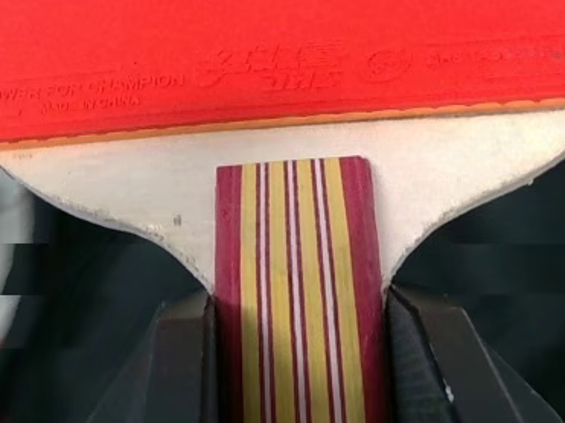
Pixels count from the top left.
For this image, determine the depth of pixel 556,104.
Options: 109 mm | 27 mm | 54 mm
109 mm
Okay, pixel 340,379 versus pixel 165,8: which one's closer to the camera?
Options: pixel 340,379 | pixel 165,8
pixel 340,379
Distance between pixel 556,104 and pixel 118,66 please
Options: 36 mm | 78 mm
78 mm
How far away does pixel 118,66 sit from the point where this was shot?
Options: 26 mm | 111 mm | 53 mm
111 mm
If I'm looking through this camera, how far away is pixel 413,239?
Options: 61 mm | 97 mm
97 mm
